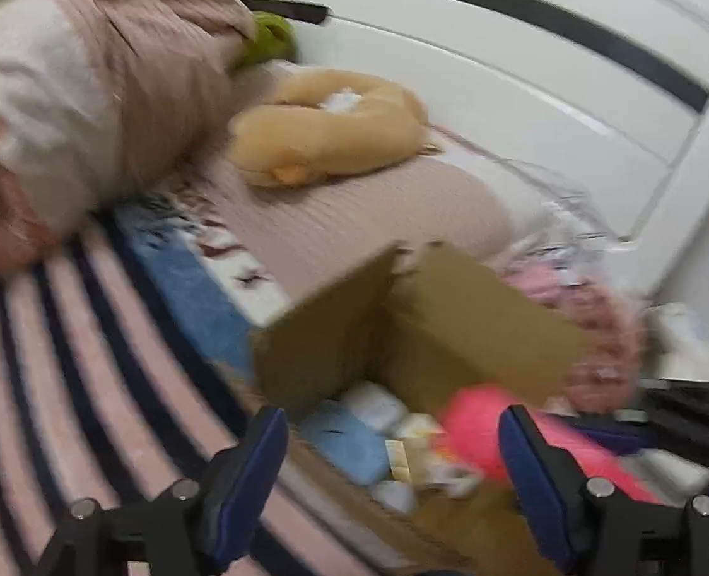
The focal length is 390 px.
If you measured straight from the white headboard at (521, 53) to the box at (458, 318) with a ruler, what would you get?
54.4 centimetres

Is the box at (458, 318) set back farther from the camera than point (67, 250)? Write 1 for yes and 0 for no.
0

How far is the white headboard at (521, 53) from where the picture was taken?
53.9 centimetres

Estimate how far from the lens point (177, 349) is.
37.7 centimetres

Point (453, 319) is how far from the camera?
28.6 centimetres

